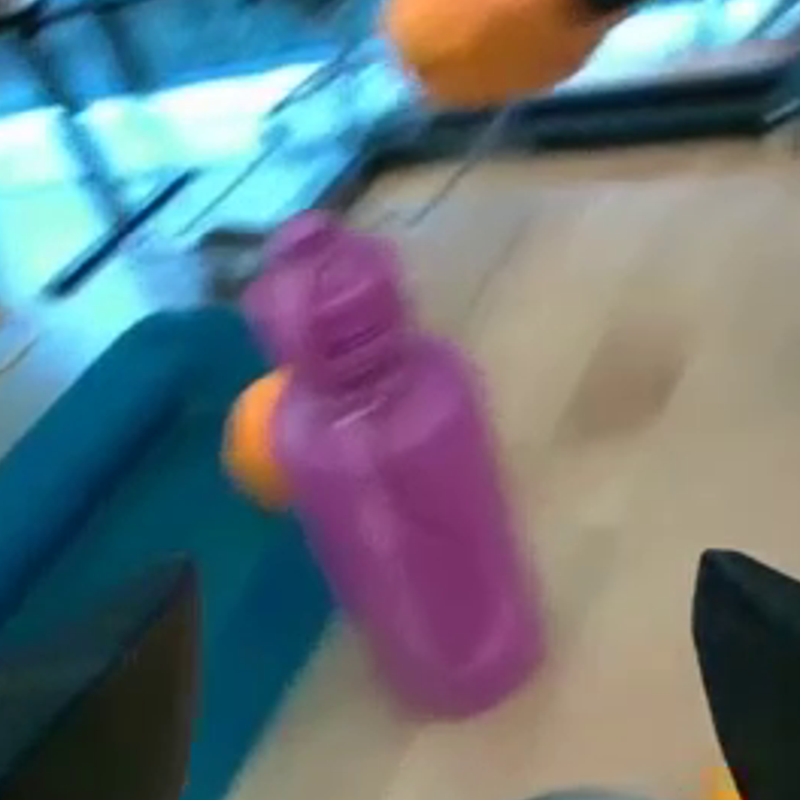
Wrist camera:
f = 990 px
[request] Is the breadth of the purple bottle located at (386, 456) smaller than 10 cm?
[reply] Yes
